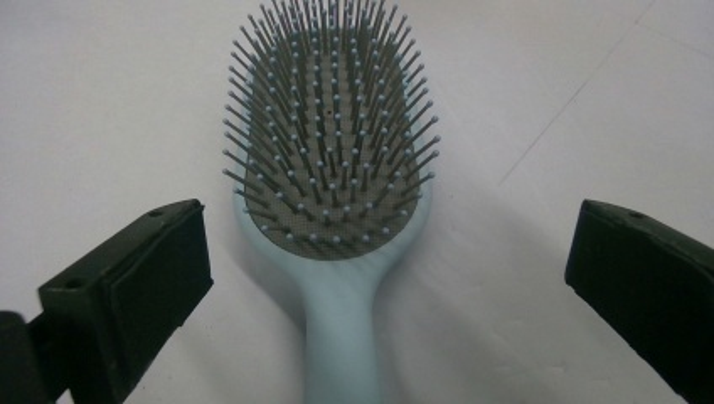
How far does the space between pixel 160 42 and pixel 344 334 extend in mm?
173

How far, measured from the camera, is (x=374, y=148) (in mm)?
127

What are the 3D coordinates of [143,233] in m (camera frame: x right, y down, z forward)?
(-0.041, 0.006, 0.070)

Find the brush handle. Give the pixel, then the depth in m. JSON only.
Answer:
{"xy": [341, 335], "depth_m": 0.106}

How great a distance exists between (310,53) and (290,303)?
9.9 cm

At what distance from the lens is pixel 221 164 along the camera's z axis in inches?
6.07

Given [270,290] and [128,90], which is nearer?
[270,290]

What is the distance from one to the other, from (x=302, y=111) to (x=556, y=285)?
0.112 metres

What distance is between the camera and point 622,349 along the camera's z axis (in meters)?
0.123

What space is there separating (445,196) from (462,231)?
16mm

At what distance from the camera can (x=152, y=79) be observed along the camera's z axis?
0.573 ft

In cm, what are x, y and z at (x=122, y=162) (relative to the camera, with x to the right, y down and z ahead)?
(-9.9, -1.7, 15.4)

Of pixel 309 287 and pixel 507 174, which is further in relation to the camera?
pixel 507 174

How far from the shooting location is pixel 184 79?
175 millimetres

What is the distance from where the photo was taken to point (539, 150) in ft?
0.519

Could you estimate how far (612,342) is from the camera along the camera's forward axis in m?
0.124

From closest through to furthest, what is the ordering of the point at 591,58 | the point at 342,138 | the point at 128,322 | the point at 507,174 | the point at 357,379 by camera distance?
1. the point at 128,322
2. the point at 357,379
3. the point at 342,138
4. the point at 507,174
5. the point at 591,58

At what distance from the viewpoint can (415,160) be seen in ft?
0.423
